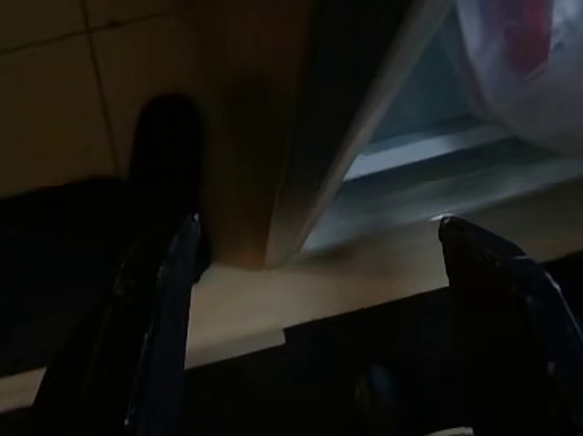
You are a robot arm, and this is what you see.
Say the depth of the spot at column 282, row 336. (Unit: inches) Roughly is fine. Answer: Around 27 in
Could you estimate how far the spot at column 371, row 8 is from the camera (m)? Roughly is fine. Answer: Around 0.14 m
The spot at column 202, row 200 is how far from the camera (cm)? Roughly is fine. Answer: Around 71 cm
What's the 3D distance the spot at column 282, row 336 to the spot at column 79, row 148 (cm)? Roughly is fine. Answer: Around 31 cm
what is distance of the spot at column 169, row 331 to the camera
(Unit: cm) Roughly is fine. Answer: Around 9 cm
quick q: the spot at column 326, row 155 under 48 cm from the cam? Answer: Yes
